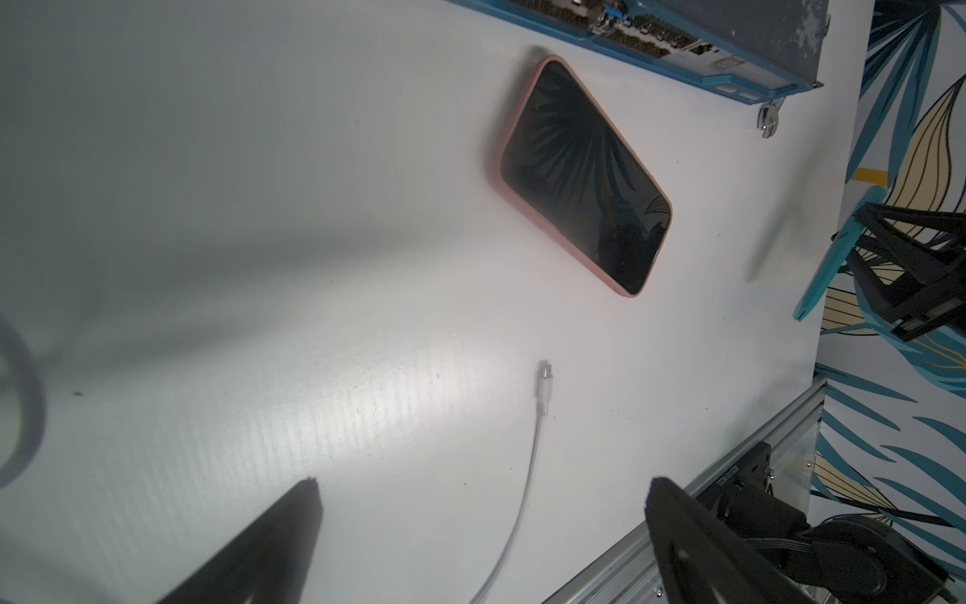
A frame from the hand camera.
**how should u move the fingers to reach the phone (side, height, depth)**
Estimate: 5 cm right, 6 cm up and 14 cm forward.

